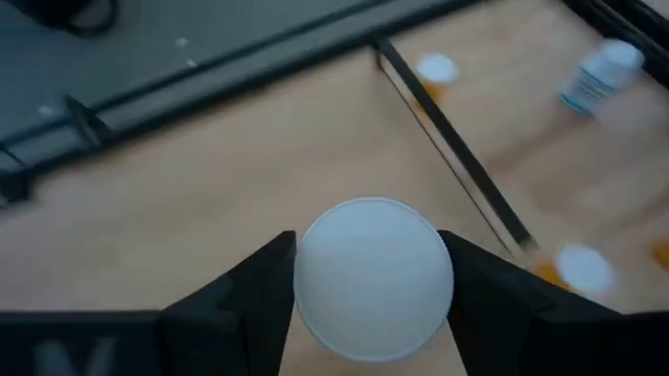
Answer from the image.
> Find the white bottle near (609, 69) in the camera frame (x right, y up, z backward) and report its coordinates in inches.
(12.9, 5.8, -15.8)
